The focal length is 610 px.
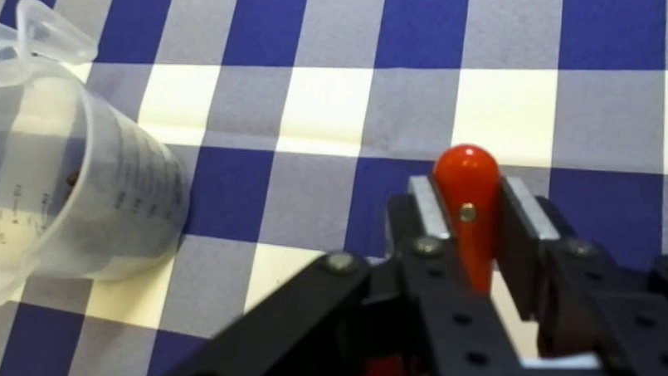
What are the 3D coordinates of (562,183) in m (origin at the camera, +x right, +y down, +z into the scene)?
(0.092, -0.002, 0.243)

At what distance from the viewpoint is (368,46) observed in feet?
0.944

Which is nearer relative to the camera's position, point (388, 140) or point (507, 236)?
point (507, 236)

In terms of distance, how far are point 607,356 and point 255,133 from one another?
0.722ft

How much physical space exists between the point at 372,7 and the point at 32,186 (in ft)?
0.602

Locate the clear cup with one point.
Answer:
[128, 210]

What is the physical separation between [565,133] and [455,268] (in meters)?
0.151

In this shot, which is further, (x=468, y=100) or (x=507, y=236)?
(x=468, y=100)

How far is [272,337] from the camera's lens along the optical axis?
100 mm

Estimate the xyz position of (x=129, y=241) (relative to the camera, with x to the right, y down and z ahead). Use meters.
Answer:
(-0.084, 0.022, 0.255)

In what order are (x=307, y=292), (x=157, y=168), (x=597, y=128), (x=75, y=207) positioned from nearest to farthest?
(x=307, y=292) < (x=75, y=207) < (x=597, y=128) < (x=157, y=168)

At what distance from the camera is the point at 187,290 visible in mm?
287

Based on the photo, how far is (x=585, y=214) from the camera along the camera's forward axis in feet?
0.779

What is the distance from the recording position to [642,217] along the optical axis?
0.230 metres

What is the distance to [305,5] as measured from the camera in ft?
1.004

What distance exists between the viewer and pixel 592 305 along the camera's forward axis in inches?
4.19

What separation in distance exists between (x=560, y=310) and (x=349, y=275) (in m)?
0.047

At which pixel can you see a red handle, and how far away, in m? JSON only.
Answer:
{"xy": [467, 183], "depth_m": 0.164}

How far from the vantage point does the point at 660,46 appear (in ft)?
0.799
